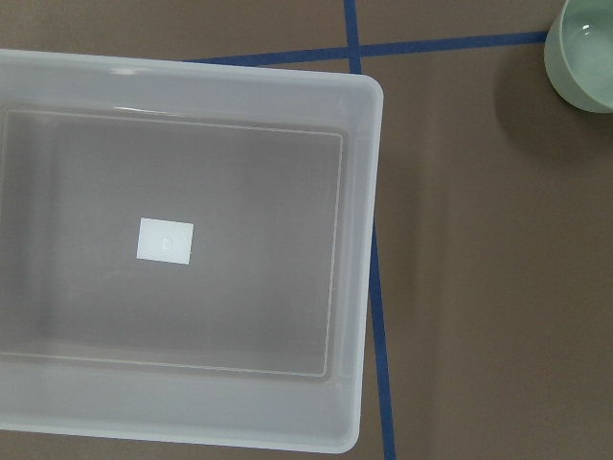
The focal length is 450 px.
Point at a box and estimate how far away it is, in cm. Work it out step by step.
Location: (360, 240)
Endpoints: (165, 441), (192, 63)
Span in pixels = √((192 − 165)² + (441 − 63)²) = 379 px
Real span ≈ 24.1 cm
Distance = focal length × real span ÷ span in pixels = 450 × 24.1 ÷ 379 = 28.6 cm
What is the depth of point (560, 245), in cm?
38.1
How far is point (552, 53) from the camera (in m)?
0.369
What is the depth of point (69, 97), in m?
0.354
